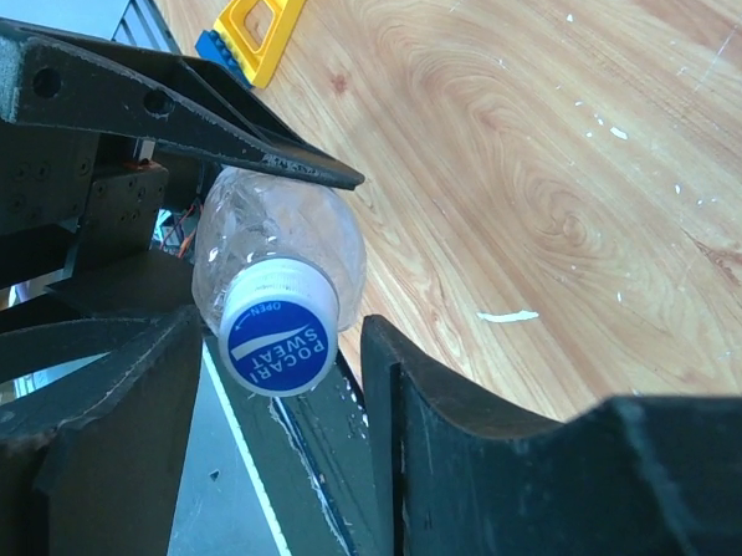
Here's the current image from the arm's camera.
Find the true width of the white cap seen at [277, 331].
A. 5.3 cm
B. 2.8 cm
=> B
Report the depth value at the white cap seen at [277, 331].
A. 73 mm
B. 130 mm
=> B
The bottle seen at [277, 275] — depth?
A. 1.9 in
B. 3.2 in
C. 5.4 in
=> C
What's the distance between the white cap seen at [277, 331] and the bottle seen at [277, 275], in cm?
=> 1.5 cm
